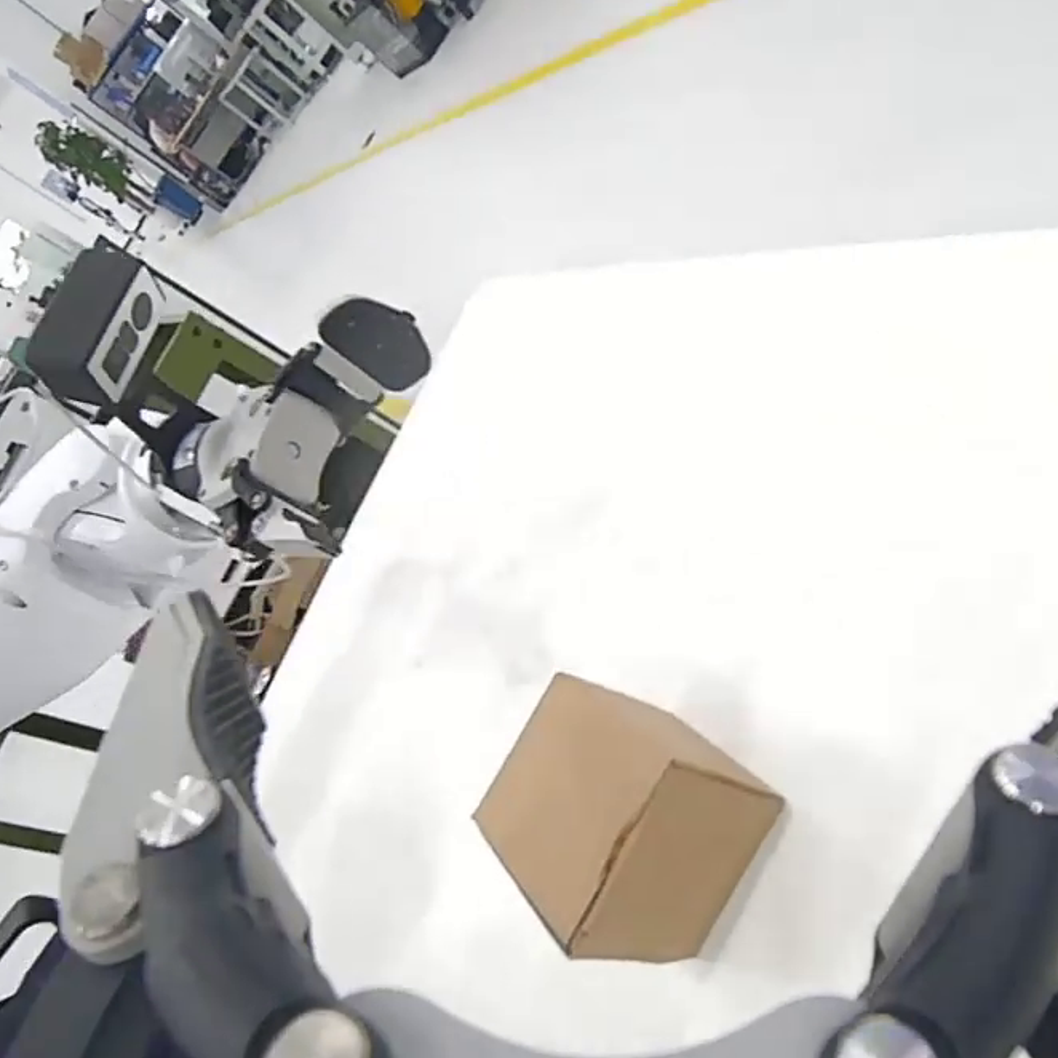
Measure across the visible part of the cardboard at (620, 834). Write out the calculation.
Physical span ≈ 11.3 cm
Edge pixels: (504, 765), (728, 899)
Span in pixels = √((728 − 504)² + (899 − 765)²) = 261 px
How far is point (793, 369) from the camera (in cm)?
44.1
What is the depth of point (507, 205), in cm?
249.7
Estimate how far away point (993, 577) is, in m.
0.31
